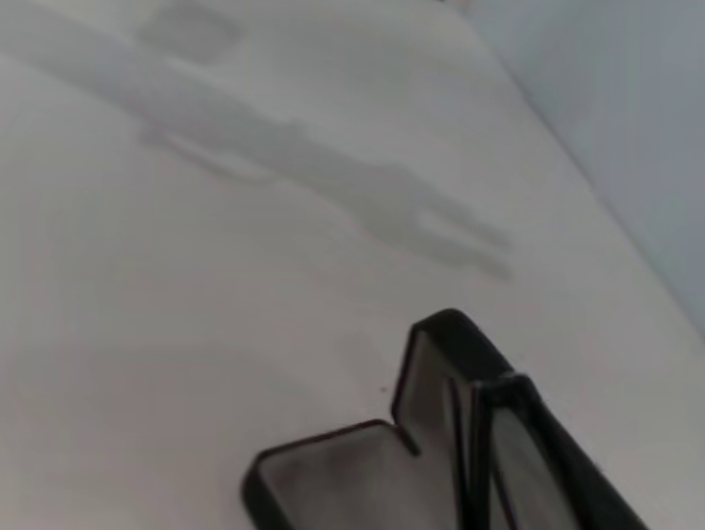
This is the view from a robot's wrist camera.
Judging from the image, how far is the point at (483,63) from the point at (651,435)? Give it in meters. 0.338 m
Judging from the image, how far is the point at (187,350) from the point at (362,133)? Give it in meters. 0.214 m
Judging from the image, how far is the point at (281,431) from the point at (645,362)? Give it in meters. 0.225 m
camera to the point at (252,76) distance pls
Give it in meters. 0.473 m
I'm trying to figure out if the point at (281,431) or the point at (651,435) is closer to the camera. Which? the point at (281,431)
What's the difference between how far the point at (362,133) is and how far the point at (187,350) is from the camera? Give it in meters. 0.178 m
